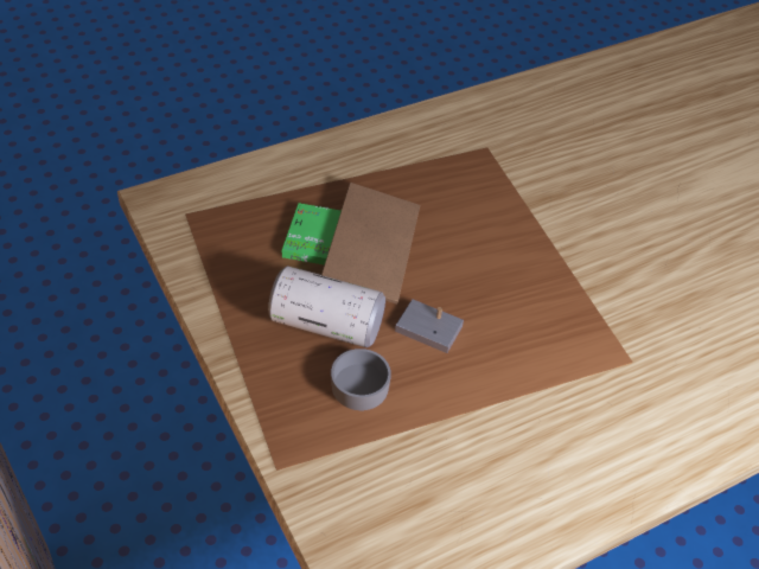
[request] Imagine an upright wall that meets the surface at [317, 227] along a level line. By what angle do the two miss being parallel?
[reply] approximately 90°
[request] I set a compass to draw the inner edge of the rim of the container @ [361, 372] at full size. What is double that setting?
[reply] approximately 6cm
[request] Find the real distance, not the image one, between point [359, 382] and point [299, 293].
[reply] approximately 12cm
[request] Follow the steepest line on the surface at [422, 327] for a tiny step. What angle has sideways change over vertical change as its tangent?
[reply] approximately 89°
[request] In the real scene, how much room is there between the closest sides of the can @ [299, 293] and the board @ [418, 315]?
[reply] approximately 2cm
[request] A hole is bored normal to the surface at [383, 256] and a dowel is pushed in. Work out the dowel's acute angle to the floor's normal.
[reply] approximately 12°
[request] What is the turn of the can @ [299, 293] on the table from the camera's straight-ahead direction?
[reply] approximately 76°
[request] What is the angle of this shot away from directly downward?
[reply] approximately 41°
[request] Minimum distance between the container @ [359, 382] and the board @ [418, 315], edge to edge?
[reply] approximately 6cm
